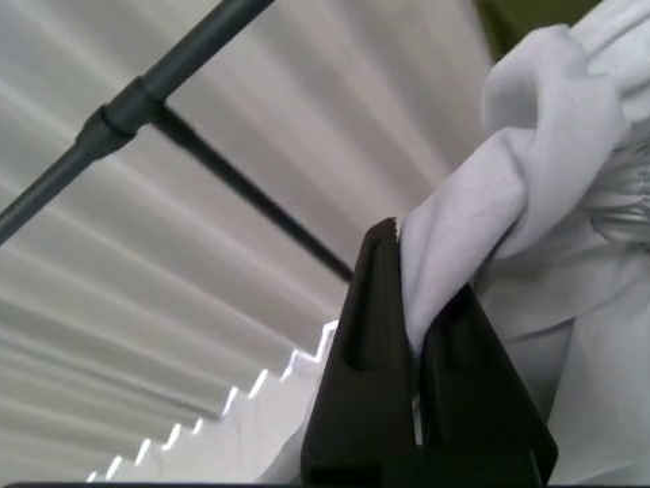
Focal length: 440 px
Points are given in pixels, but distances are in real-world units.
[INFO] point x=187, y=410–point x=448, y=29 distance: 5.4 ft
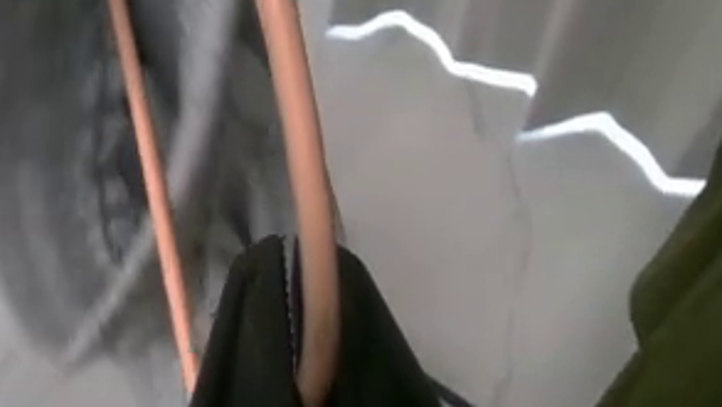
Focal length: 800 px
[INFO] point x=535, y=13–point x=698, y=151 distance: 1.1 ft
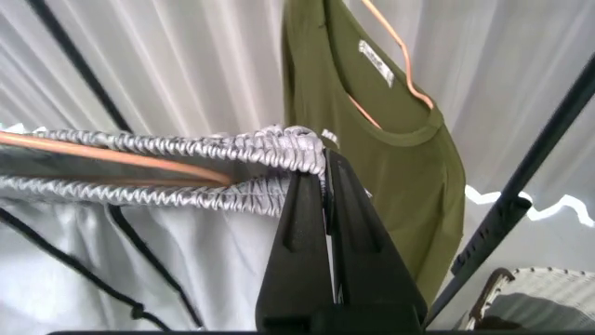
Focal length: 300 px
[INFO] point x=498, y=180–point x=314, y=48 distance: 3.7 ft
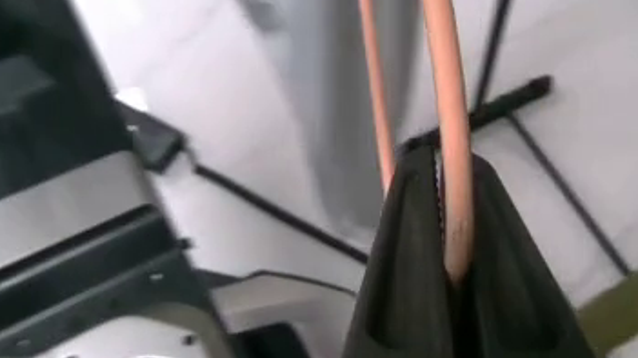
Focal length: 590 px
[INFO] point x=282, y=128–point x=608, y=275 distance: 2.4 ft
